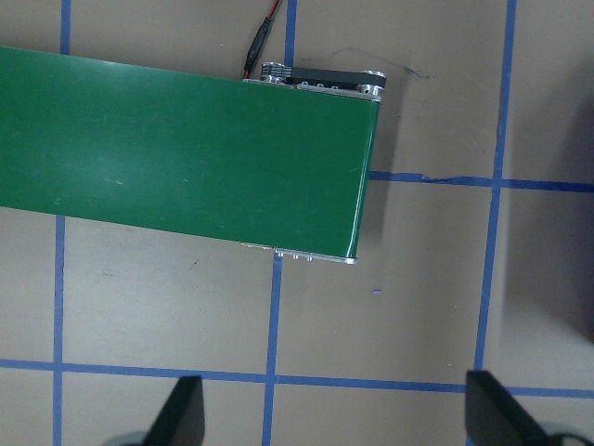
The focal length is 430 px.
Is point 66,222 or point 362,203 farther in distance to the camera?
point 66,222

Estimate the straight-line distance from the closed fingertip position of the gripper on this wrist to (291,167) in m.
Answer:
0.277

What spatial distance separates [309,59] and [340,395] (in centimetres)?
38.9

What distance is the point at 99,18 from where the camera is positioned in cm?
46.6

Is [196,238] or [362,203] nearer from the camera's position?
[362,203]

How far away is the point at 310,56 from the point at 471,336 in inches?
14.68

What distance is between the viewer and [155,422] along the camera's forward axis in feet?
0.379

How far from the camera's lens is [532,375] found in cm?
51.1

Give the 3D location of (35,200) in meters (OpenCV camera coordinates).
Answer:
(-0.257, -0.019, 0.412)

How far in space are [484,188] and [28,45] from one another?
0.532 metres

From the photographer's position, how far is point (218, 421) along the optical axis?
1.676 ft

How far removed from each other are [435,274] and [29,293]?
47.0 centimetres

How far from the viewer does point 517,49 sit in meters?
0.477

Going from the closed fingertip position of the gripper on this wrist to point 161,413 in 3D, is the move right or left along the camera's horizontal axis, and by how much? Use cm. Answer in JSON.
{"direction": "left", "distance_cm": 5.0}

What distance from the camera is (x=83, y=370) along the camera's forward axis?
502 mm

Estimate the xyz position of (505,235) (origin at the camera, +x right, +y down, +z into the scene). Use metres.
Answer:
(0.234, 0.018, 0.495)

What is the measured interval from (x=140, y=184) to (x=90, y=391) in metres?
0.271

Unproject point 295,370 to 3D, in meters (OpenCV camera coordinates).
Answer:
(-0.008, 0.177, 0.506)

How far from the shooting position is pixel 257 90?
40.5 centimetres

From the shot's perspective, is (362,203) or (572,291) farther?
(572,291)

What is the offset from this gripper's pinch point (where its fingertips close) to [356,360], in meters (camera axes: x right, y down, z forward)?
(0.053, 0.105, 0.346)

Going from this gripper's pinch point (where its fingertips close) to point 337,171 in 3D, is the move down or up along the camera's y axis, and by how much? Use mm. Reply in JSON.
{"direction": "up", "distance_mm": 107}

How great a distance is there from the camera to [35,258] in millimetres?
488

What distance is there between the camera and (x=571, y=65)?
0.479m

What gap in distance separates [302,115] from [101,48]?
245 millimetres
